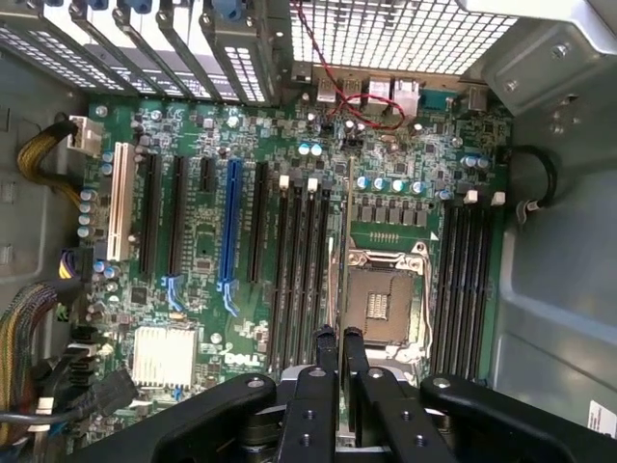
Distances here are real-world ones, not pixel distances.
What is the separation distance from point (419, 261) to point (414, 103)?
0.11m

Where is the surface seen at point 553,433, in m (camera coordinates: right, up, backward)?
(0.051, -0.041, -0.078)

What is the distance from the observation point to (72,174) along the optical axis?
0.916 ft

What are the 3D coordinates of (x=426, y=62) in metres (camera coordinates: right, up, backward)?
(0.073, 0.107, -0.233)

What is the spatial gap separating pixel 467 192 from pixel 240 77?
179 mm

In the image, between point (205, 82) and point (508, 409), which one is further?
point (205, 82)

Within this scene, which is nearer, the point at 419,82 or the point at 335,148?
the point at 419,82

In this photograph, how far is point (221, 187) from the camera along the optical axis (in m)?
0.29

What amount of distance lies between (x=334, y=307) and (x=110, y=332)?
0.17 m

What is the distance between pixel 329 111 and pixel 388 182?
0.229 feet

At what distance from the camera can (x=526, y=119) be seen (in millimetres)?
266

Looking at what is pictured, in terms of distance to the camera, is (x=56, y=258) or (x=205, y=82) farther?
(x=56, y=258)

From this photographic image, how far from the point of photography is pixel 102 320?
288mm

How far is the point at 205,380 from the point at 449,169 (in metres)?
0.25

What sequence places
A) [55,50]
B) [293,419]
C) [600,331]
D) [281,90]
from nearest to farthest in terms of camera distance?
[293,419]
[600,331]
[55,50]
[281,90]

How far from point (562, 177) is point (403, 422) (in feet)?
0.69

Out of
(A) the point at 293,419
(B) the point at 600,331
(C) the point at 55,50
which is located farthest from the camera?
(C) the point at 55,50

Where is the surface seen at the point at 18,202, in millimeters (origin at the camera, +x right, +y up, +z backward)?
(-181, 21, -235)

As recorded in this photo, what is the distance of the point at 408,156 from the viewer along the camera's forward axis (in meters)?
0.29

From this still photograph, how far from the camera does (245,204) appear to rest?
287mm

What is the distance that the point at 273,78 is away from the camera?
24.6cm

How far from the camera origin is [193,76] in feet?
0.79

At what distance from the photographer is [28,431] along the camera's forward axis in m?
0.24
